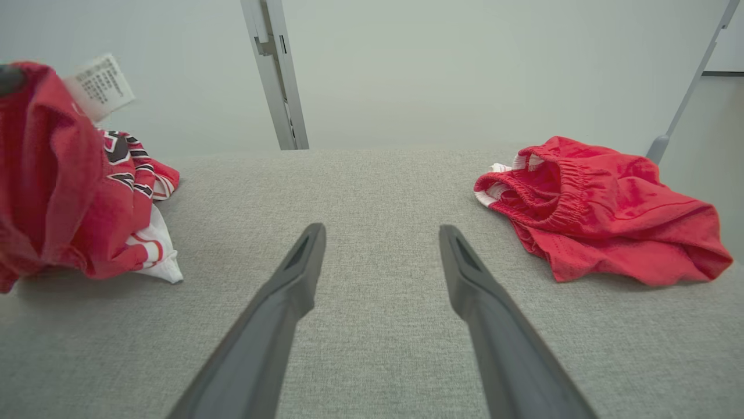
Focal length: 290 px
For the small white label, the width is 2.8 cm.
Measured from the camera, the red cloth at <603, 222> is 20.3 cm away.
